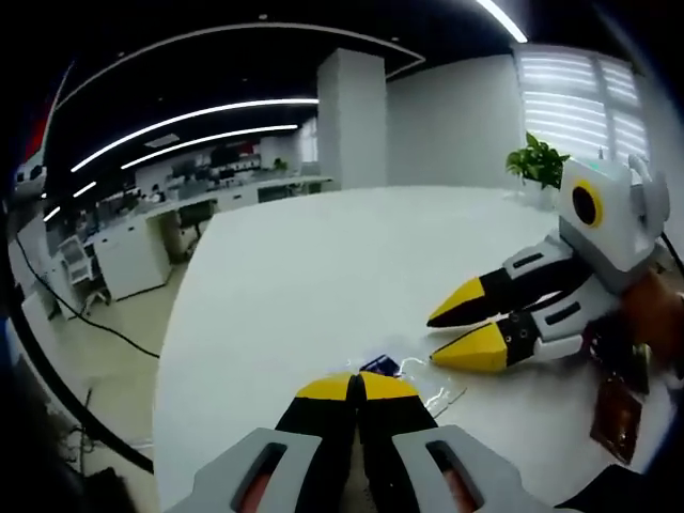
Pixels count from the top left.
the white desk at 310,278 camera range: 23.9 centimetres
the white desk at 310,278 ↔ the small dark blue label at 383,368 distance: 13.7 centimetres
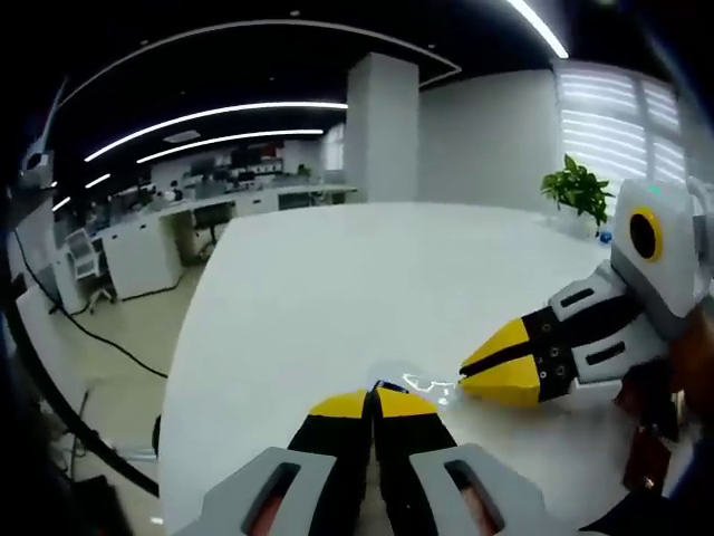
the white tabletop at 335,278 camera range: 27.4 centimetres
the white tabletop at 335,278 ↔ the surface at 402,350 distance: 13.6 centimetres
